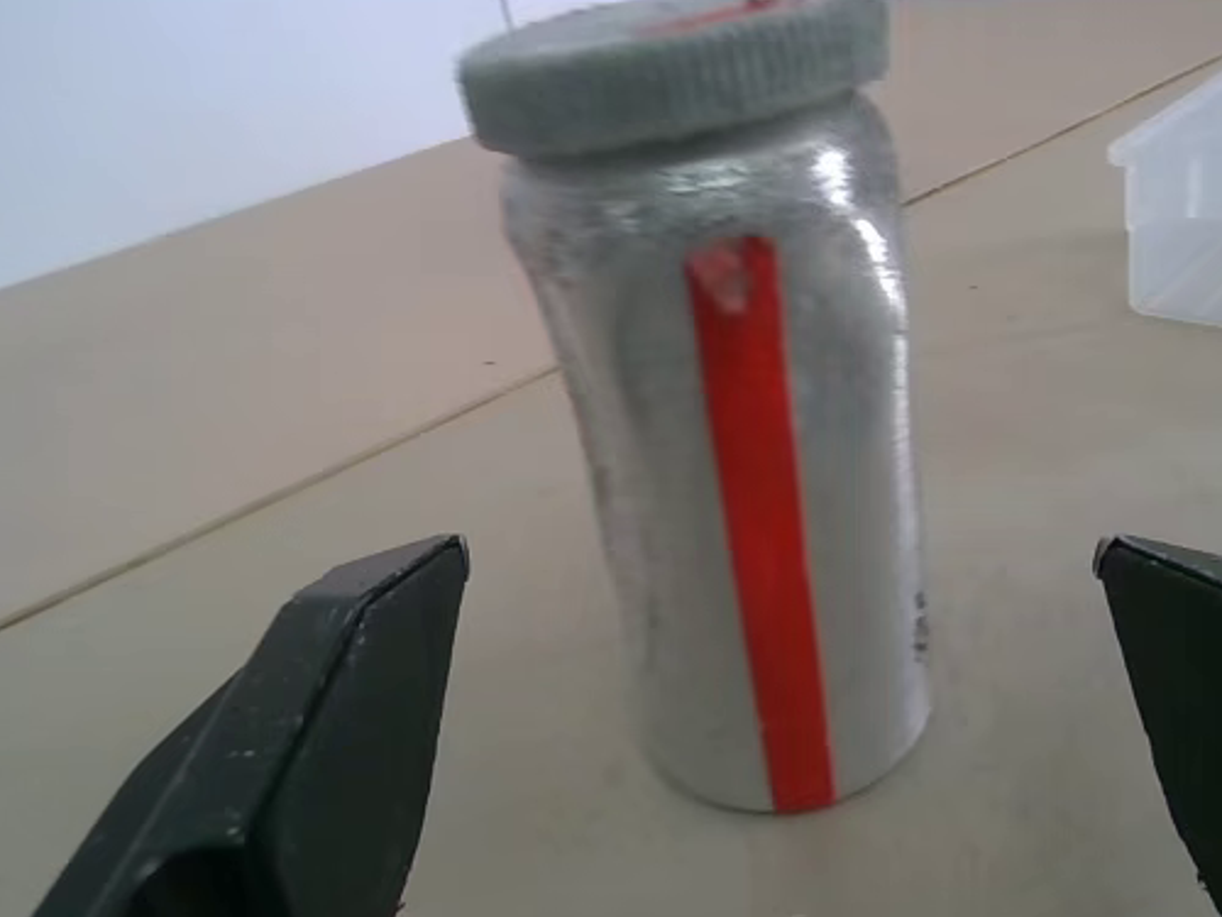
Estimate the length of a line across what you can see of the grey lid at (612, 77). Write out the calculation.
True span ≈ 4.8 cm
Edge pixels: (463, 101), (888, 33)
Apparent span = √((888 - 463)² + (101 - 33)²) = 430 px
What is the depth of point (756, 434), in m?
0.12
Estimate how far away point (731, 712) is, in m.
0.14
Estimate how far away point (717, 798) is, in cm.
15.4
